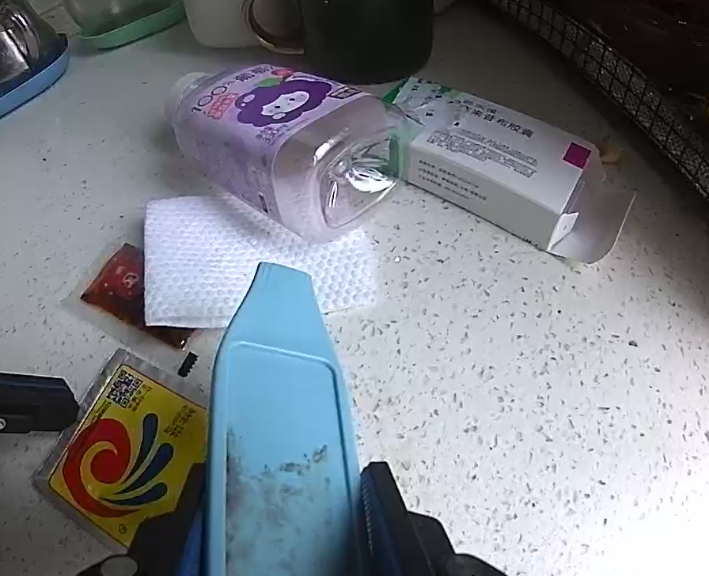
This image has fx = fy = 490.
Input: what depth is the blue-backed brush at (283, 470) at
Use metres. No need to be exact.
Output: It's about 0.10 metres away.
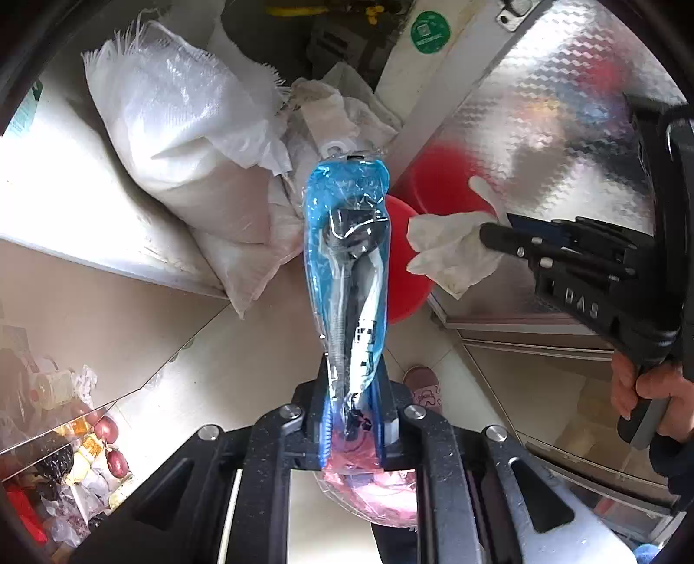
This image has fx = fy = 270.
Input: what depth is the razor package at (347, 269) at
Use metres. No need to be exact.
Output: It's about 0.10 metres away.
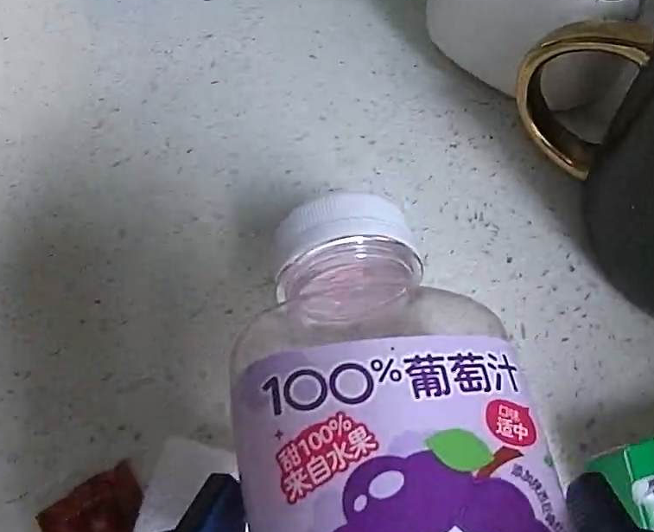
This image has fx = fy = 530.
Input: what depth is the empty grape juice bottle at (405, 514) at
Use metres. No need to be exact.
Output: It's about 0.07 metres away.
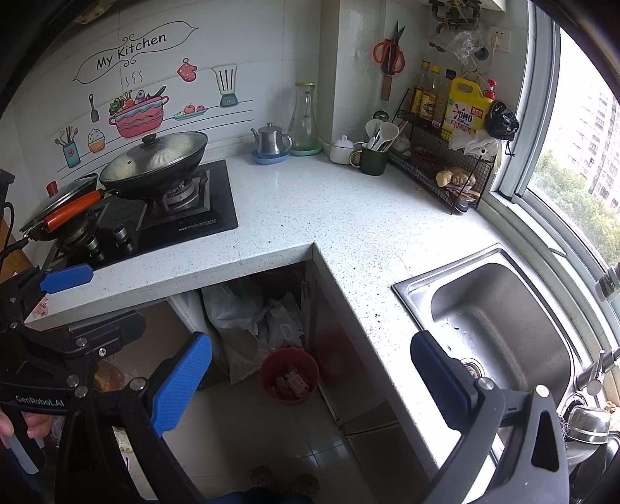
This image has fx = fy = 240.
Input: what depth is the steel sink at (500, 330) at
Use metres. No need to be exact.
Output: It's about 0.48 metres away.
